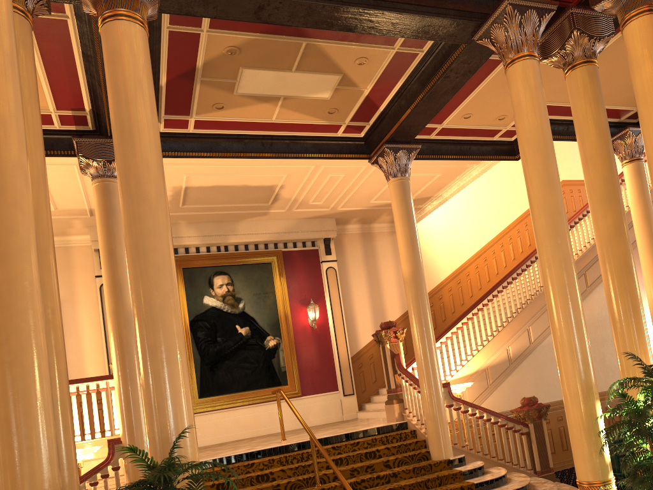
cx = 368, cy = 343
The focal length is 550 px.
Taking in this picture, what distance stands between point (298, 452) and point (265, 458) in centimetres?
51

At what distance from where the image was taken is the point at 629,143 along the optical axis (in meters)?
9.62

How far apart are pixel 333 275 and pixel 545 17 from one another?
8134 mm

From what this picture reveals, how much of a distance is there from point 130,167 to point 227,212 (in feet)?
25.1

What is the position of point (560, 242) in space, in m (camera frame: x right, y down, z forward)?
(1.93, -1.03, 5.66)

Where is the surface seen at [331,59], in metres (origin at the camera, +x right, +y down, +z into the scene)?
(-0.52, -3.46, 6.75)

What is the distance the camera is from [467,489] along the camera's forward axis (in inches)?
306

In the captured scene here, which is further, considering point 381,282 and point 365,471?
point 381,282

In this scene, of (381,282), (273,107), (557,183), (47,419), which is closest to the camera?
(47,419)

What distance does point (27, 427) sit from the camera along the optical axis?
9.97 feet

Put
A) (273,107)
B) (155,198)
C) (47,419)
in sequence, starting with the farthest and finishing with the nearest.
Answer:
(273,107)
(155,198)
(47,419)

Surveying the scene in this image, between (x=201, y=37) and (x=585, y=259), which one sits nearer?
(x=201, y=37)

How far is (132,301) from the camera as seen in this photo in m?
4.21

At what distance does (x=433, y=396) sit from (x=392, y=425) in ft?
3.94

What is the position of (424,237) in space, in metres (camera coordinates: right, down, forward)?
(1.41, -2.85, 14.78)

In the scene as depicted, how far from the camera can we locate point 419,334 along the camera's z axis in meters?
8.57

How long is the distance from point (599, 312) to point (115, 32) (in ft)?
33.7

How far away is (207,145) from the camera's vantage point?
8.11 meters

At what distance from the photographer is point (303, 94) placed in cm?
742

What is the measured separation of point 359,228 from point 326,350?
130 inches

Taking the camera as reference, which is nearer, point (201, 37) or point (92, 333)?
point (201, 37)

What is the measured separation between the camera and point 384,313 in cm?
1407

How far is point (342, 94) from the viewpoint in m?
7.56
